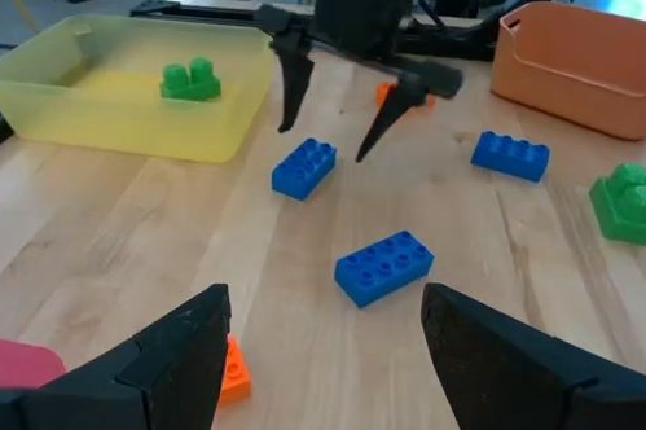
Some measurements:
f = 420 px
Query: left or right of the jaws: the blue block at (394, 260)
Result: right
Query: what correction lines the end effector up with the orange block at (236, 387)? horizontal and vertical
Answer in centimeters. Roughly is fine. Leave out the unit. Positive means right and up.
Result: [-4, -10]
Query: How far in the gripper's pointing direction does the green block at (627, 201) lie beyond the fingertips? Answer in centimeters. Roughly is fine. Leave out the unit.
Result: 22
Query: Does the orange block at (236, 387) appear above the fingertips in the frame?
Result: no
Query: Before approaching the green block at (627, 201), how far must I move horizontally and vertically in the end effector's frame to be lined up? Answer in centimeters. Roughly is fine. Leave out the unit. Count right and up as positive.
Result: [+26, -3]
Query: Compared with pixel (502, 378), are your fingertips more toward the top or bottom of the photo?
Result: top
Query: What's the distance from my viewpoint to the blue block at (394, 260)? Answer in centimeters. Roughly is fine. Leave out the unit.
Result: 29
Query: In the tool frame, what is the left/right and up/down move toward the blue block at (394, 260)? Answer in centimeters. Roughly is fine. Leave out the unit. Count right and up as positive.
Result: [+6, -6]
